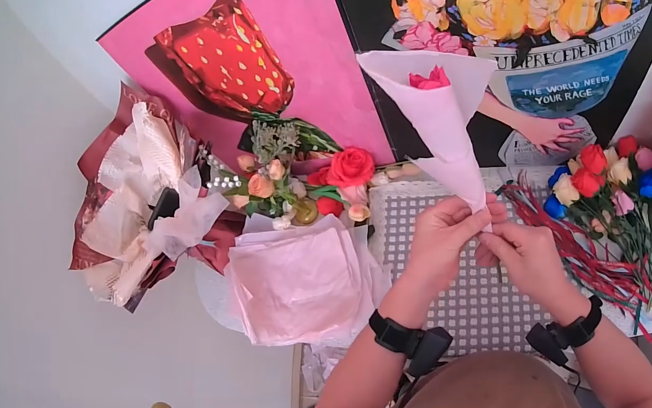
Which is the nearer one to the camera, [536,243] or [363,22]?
[536,243]

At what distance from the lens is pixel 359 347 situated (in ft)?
1.243

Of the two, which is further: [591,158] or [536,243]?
[591,158]

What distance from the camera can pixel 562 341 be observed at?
11.97 inches

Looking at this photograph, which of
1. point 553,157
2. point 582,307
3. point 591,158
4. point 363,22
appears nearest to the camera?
point 582,307

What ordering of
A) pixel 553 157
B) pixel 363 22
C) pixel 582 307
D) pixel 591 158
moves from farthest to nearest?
1. pixel 553 157
2. pixel 591 158
3. pixel 363 22
4. pixel 582 307

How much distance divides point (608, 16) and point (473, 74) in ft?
0.782

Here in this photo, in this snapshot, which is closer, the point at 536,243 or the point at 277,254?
the point at 536,243

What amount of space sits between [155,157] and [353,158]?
40.8cm

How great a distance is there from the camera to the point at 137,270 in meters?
0.520

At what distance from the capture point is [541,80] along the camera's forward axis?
0.385m

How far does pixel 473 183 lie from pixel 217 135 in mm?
587

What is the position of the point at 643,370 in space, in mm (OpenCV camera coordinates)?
(377, 215, 211)

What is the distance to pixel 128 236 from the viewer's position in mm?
596

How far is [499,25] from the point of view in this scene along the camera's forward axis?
1.058ft

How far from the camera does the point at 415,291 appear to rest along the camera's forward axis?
366 mm

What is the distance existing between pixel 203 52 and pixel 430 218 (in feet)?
1.424

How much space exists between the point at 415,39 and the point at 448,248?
0.276 metres

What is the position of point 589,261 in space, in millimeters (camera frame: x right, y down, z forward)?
(486, 112, 453)

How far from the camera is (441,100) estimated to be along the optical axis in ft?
0.808

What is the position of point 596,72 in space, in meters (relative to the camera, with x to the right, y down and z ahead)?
(0.390, -0.204, 0.327)

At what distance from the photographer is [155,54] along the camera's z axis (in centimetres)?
47.5

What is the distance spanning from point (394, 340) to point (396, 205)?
0.360 meters
